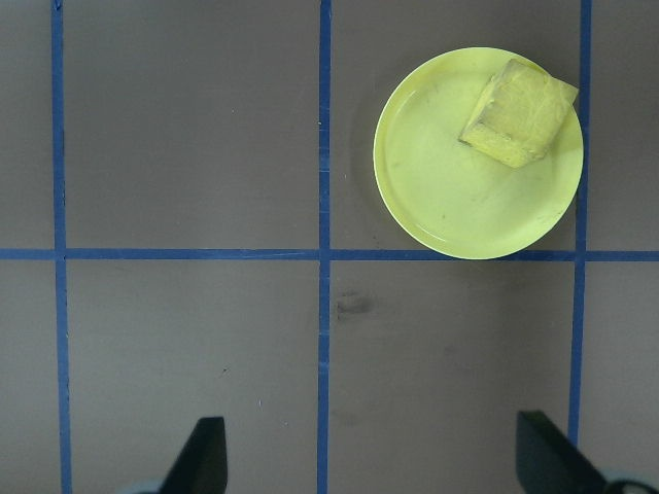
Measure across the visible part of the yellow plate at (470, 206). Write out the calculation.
Real span ≈ 18.7 cm
Opposite edges: (409, 74), (543, 234)
Span in pixels = sqrt((543 - 409)^2 + (234 - 74)^2) = 209 px
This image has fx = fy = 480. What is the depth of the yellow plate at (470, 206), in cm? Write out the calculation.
Distance from the camera = focal length * real span / span in pixels = 480 * 18.7 / 209 = 42.9 cm
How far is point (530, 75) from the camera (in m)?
0.377
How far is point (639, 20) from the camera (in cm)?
43.0
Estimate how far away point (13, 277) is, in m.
0.440
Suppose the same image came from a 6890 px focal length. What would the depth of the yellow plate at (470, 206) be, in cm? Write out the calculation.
Distance from the camera = focal length * real span / span in pixels = 6890 * 18.7 / 209 = 616.5 cm
